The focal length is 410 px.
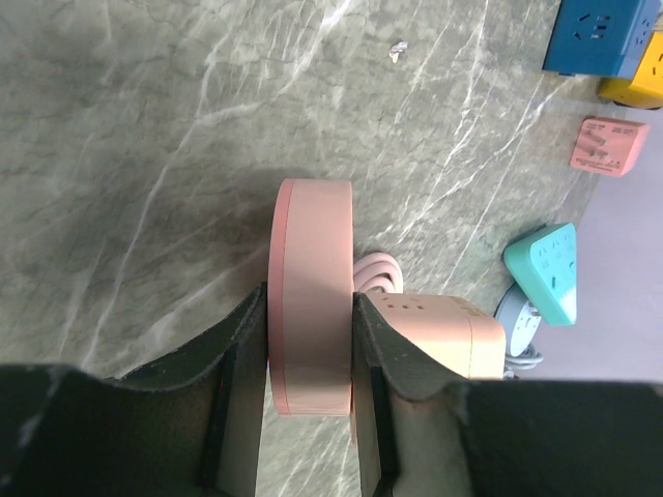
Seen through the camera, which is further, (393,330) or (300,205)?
(300,205)

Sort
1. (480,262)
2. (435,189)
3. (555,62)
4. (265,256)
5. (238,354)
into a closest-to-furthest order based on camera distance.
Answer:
1. (238,354)
2. (265,256)
3. (435,189)
4. (555,62)
5. (480,262)

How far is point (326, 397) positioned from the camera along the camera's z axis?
0.465ft

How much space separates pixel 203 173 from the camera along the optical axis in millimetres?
169

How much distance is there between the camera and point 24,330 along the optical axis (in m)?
0.143

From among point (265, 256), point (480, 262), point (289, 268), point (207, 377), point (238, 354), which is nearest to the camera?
point (207, 377)

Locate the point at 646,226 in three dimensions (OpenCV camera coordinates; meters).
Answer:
(0.503, -0.040, 0.636)

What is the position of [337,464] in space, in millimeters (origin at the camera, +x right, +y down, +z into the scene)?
(7, 195, 368)

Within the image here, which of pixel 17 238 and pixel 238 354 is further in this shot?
pixel 17 238

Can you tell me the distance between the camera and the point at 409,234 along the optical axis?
0.304 metres

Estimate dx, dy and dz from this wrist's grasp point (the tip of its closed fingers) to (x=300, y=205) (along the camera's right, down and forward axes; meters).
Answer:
(-0.004, -0.033, -0.009)

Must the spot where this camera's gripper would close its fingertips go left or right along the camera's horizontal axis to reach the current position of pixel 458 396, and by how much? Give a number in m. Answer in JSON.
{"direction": "right", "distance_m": 0.018}

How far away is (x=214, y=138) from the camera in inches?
6.57

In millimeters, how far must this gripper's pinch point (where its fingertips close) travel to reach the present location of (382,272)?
137

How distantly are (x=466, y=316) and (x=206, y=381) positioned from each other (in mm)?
117

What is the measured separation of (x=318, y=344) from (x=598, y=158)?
506 mm

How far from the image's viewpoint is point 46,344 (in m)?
0.150

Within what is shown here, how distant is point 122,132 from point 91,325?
0.252ft

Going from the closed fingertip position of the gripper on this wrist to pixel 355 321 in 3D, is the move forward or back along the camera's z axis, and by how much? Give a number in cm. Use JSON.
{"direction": "back", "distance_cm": 2.0}

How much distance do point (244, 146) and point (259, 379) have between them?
10.2 centimetres

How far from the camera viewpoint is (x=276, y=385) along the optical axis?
5.46 inches

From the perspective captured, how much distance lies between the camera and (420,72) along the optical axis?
24.2 centimetres

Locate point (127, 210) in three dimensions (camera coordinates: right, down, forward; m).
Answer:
(-0.077, -0.015, 0.153)

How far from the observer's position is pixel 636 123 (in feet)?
1.551

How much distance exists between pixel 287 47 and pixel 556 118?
36.3 centimetres

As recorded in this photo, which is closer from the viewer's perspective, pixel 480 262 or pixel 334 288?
pixel 334 288

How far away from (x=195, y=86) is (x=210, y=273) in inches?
3.25
